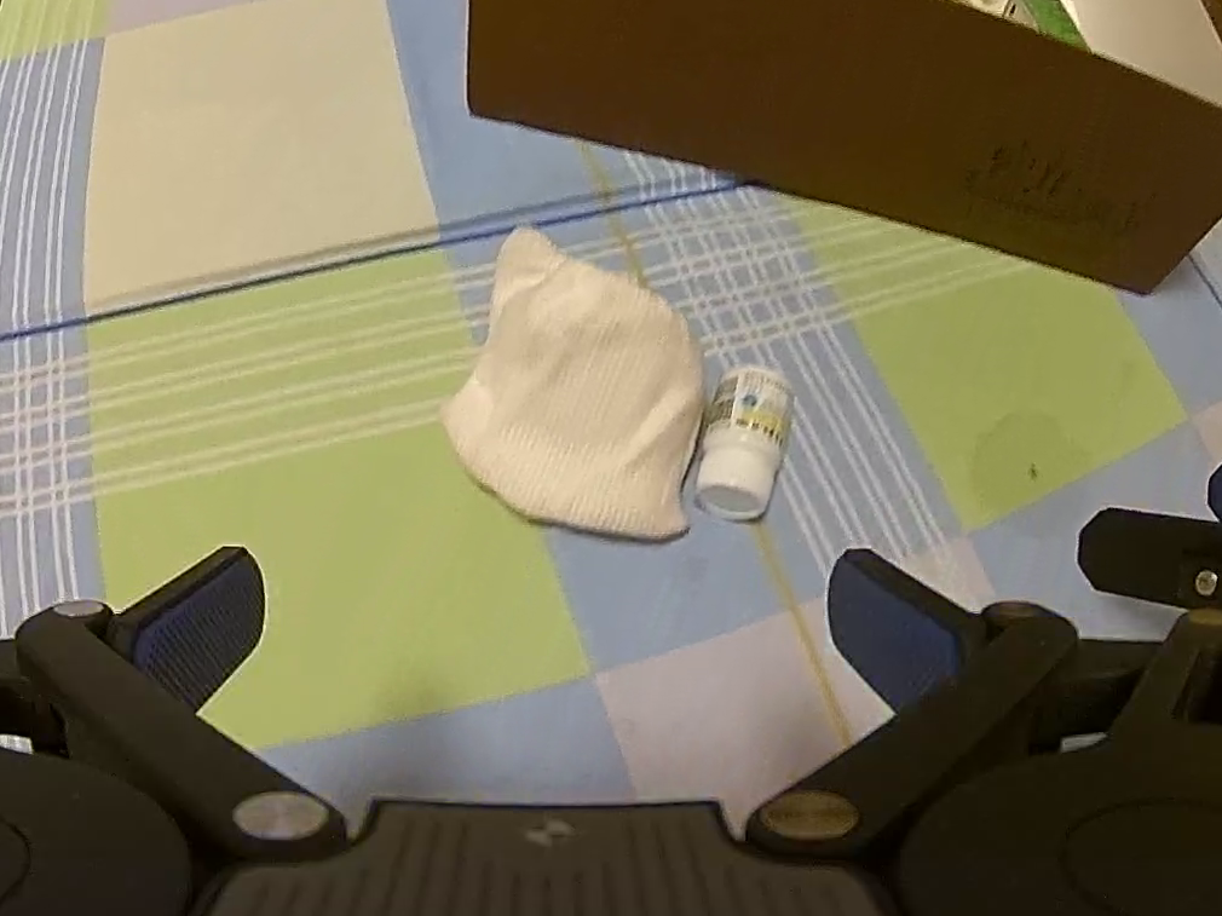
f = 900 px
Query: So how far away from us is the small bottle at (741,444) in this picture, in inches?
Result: Looking through the camera, the small bottle at (741,444) is about 11.2 in away.
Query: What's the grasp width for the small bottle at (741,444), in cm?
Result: Measured across, the small bottle at (741,444) comes to 2.9 cm.
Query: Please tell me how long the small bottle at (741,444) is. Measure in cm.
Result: End to end, the small bottle at (741,444) spans about 5.2 cm.
